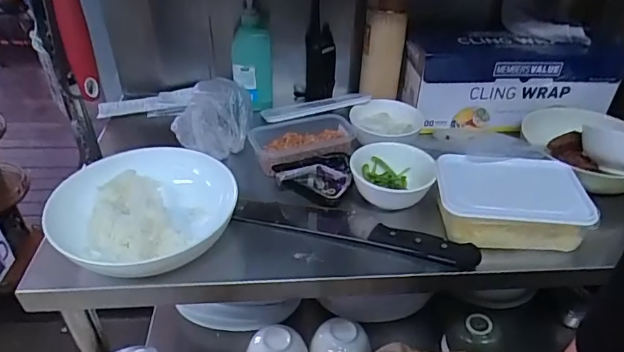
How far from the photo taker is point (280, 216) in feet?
2.059

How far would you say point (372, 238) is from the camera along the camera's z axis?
0.573 m

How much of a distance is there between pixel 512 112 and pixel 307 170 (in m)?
0.417

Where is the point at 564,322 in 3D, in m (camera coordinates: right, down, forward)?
(0.523, 0.302, 0.937)

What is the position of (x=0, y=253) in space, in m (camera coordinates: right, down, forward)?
(-1.145, 0.285, 1.721)

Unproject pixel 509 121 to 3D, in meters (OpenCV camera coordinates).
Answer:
(0.348, -0.096, 0.811)

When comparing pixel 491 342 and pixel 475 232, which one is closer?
pixel 475 232

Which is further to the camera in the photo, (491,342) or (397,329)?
(397,329)

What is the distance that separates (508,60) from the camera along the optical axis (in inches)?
29.99

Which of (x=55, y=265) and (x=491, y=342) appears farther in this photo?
(x=491, y=342)

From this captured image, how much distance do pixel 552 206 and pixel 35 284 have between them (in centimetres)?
60.4

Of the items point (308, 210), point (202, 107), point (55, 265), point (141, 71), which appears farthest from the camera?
point (141, 71)

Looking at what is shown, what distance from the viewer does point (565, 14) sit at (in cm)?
99.4

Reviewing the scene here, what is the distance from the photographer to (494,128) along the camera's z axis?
82.0 cm

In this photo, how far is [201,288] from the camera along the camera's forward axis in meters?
0.532

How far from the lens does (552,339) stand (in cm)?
94.7

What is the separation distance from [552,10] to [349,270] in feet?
2.560

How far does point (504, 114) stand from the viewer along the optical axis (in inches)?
31.61

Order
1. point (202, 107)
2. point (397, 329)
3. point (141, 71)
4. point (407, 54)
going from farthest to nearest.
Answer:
point (141, 71) → point (397, 329) → point (407, 54) → point (202, 107)

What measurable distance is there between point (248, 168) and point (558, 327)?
72.6 cm

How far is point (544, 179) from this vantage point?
0.588 metres

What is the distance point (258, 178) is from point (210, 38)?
1.188 ft

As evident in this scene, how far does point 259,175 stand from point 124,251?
0.857 ft
